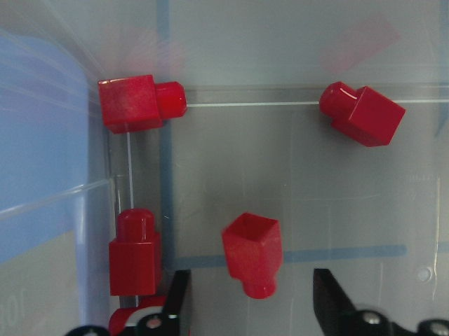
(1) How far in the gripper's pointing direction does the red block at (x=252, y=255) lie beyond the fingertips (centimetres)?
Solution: 5.7 centimetres
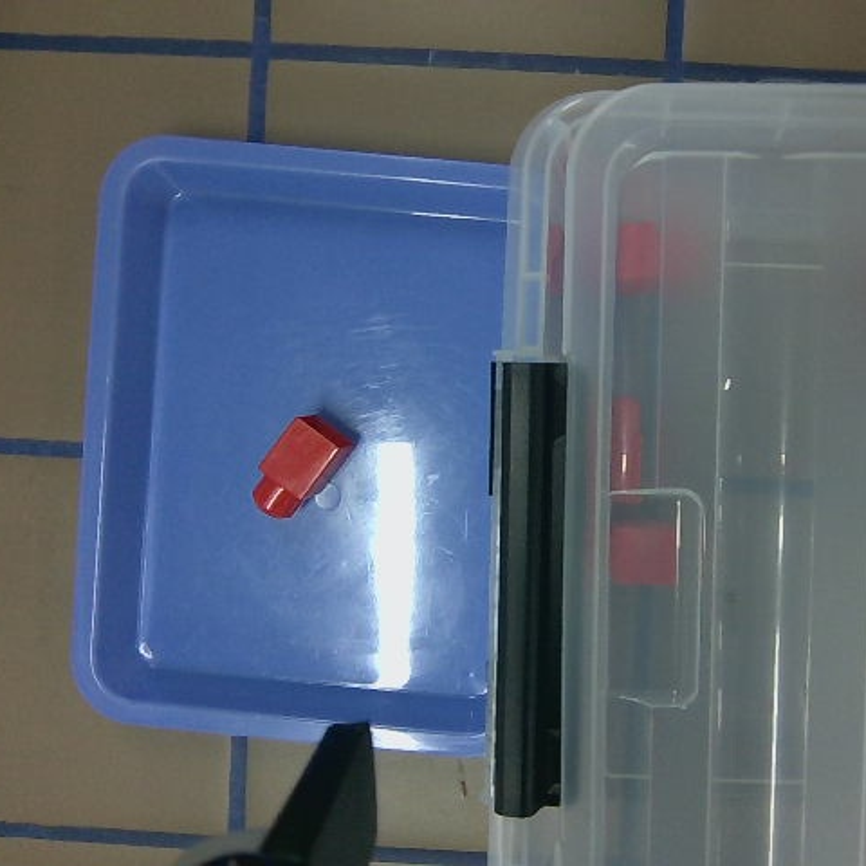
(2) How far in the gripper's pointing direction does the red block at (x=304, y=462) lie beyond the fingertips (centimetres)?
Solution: 30.0 centimetres
